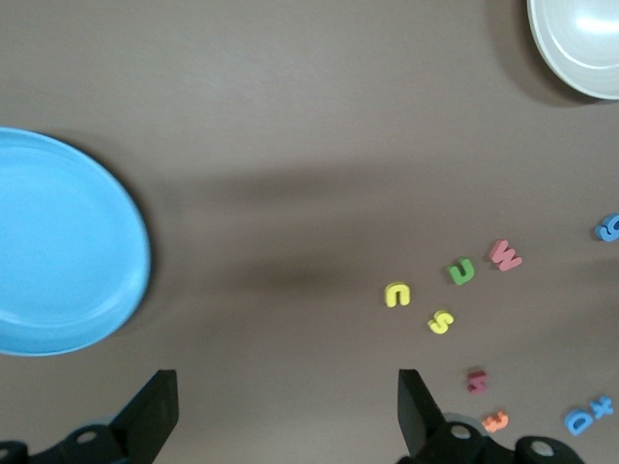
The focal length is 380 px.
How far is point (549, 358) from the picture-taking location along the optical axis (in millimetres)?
448

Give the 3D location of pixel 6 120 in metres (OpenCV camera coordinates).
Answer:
(-0.249, -0.094, 0.302)

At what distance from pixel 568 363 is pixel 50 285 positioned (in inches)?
22.57

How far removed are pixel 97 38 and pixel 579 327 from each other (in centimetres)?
57.5

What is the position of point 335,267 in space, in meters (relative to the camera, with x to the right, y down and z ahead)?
(0.023, 0.031, 0.376)

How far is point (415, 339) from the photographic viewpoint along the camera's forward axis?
0.41m

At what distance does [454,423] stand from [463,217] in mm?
302

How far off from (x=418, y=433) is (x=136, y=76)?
12.72 inches

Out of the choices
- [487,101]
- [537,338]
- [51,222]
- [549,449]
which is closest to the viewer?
[549,449]

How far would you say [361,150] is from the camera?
348 mm

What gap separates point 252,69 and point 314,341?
10.67 inches

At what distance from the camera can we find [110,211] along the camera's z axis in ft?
1.05

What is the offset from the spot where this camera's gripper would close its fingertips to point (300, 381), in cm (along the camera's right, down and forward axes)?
(-0.3, 9.6, 24.4)

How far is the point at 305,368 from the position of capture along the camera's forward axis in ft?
1.33

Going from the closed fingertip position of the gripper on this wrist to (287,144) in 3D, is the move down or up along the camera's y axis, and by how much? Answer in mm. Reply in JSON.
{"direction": "up", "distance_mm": 145}

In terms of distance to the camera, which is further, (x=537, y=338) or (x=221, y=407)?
(x=537, y=338)

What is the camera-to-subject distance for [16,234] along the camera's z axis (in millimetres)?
320

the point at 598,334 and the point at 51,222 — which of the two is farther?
the point at 598,334

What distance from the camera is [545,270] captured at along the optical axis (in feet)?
1.35

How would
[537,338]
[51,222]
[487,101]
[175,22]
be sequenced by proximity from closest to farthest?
[175,22] < [51,222] < [487,101] < [537,338]

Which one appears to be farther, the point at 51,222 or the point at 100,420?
the point at 100,420

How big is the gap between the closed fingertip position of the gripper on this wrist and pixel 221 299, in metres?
0.22

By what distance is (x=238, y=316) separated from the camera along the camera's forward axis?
14.83 inches

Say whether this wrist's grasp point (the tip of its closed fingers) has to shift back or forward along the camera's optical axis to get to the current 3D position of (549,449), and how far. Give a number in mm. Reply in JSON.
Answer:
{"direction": "back", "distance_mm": 71}

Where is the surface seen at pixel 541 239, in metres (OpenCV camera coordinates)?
(0.246, 0.003, 0.400)

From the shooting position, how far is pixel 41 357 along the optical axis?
0.36m

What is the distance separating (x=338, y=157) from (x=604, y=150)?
278 mm
